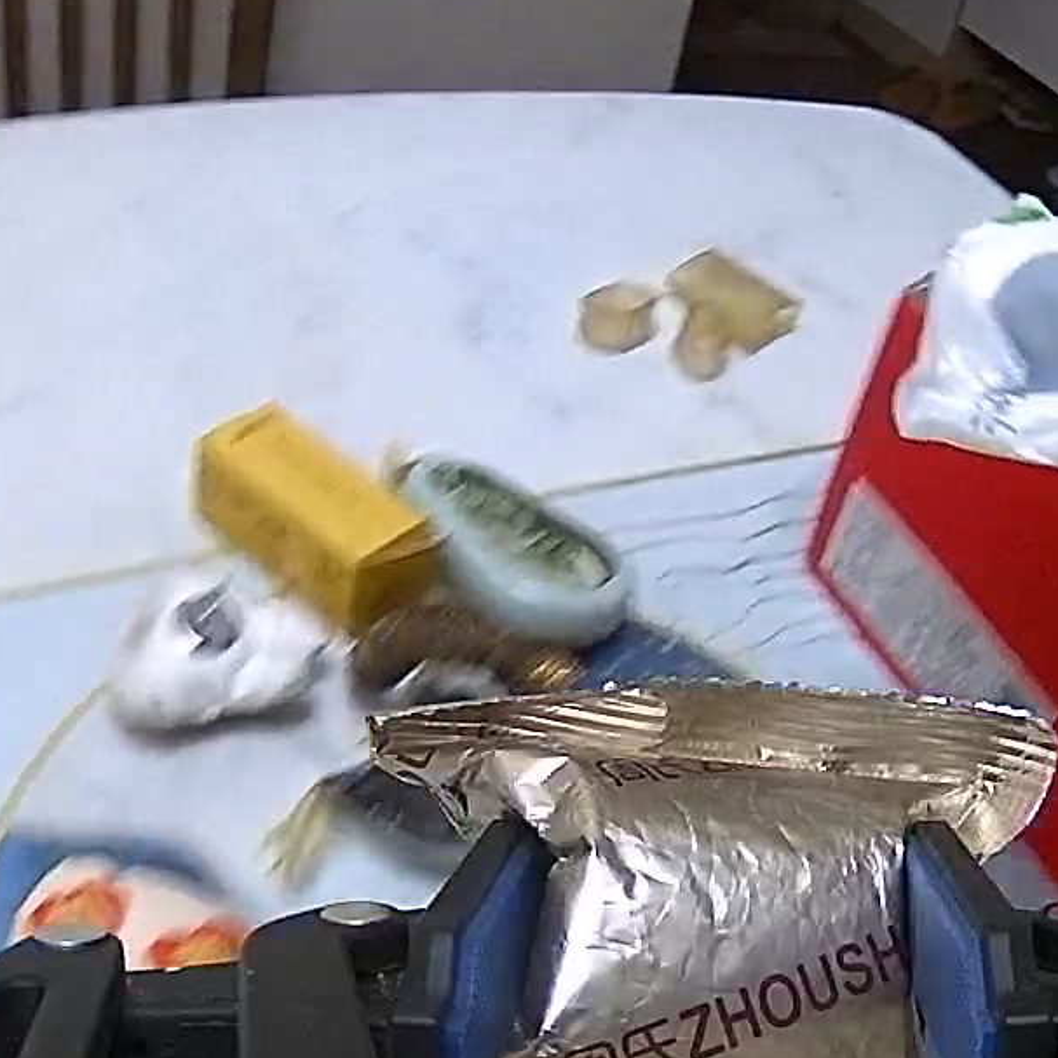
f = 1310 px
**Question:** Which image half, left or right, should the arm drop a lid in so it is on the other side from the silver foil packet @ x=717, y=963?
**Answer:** Left

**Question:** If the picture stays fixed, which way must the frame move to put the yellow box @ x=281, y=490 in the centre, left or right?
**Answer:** Left

